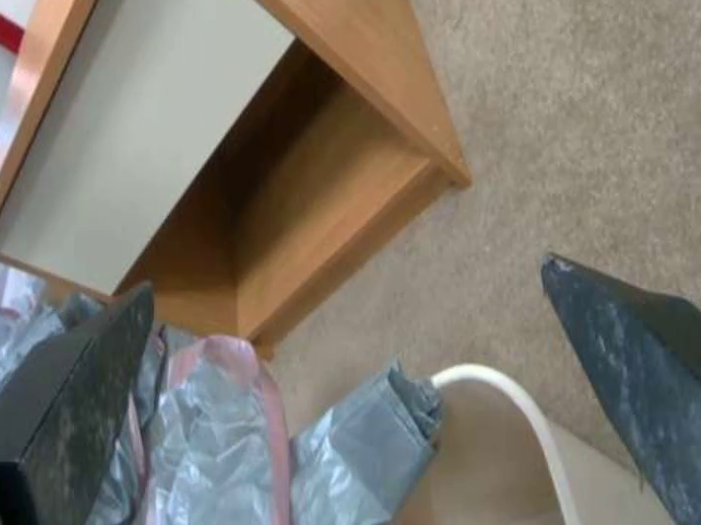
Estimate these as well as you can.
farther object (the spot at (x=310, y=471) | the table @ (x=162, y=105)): the table @ (x=162, y=105)
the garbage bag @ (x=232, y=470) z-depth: 11.3 inches
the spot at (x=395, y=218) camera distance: 25.9 inches
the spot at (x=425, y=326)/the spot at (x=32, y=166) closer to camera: the spot at (x=32, y=166)
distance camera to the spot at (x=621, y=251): 19.0 inches
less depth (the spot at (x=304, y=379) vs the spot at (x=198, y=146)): the spot at (x=198, y=146)
